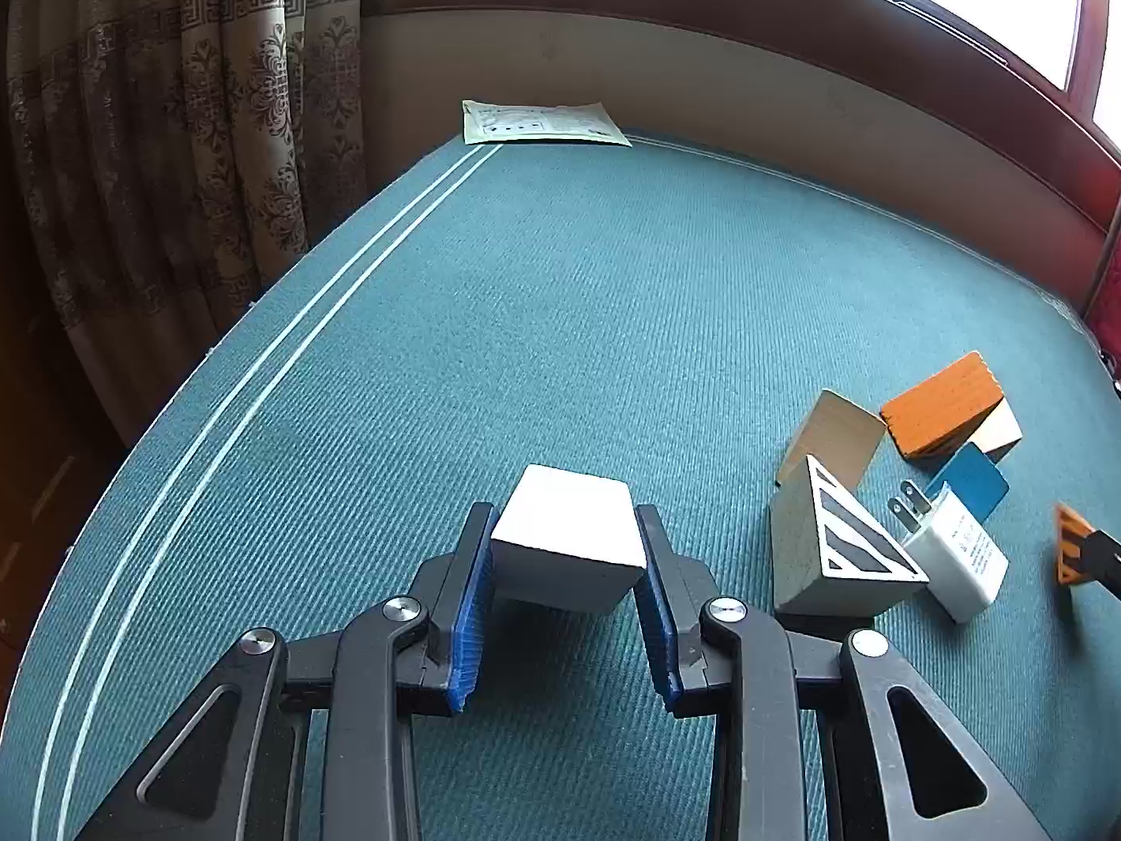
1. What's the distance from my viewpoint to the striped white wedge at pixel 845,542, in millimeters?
about 112 mm
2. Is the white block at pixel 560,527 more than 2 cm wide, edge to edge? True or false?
true
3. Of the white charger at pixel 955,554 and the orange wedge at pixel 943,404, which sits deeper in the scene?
the orange wedge
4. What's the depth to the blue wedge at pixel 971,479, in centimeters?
about 14.2 cm
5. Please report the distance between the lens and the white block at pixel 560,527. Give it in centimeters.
about 9.9 cm
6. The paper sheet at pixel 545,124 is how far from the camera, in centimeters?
about 39.5 cm
